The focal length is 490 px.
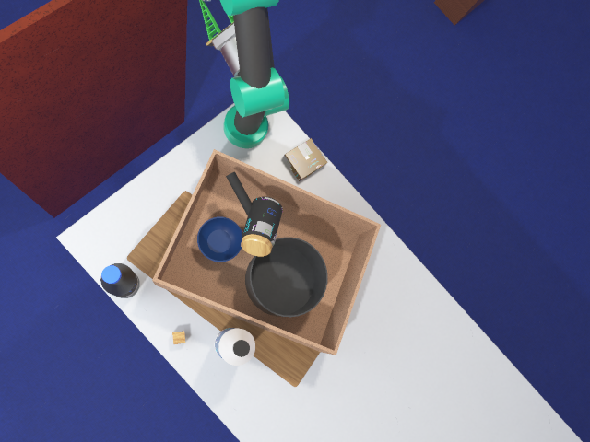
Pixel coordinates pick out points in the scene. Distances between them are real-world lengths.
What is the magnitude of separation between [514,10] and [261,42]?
212.9 cm

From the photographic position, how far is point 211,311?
1078mm

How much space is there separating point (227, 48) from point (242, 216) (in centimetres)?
37.5

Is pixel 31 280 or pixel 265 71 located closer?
pixel 265 71

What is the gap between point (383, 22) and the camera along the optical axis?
2.29 metres

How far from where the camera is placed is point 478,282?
2.13 metres

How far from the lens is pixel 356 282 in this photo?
105.4 centimetres

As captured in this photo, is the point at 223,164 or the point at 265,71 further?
the point at 223,164

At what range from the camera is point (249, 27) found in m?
0.87

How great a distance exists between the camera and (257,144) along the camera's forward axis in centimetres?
116.3

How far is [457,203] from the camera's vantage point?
86.19 inches

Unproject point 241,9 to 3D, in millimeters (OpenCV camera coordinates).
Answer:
(-92, -361, 831)

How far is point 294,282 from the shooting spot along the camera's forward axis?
44.37 inches

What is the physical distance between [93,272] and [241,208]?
348mm

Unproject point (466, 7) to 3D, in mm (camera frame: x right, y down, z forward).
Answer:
(796, -993, 2267)

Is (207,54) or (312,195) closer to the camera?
(312,195)

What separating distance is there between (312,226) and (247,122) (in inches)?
11.43
